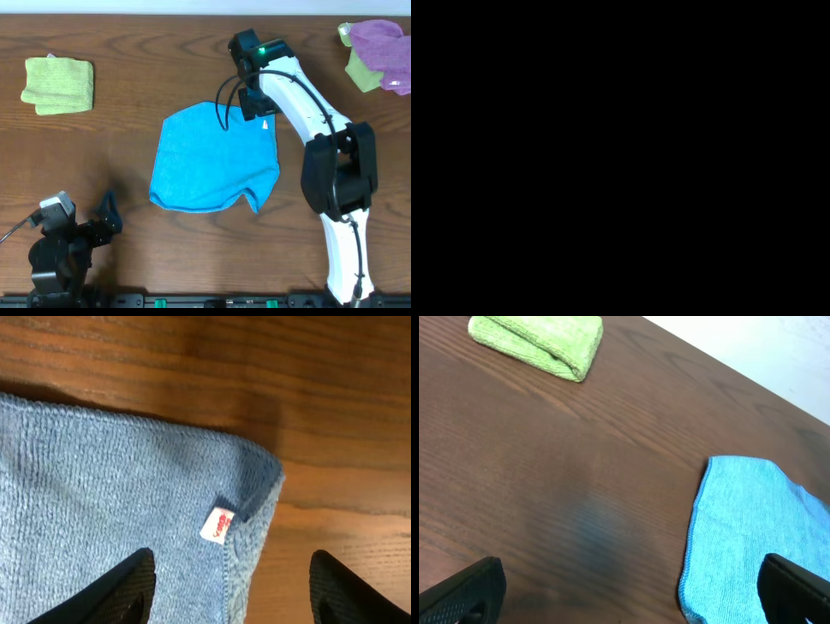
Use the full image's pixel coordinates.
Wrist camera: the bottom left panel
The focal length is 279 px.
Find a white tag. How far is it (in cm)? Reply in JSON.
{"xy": [217, 524], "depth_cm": 14.5}
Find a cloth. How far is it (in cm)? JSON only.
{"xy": [88, 470], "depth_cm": 12.2}
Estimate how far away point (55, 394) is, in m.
0.109
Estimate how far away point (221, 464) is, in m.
0.134
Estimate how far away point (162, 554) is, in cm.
14.6
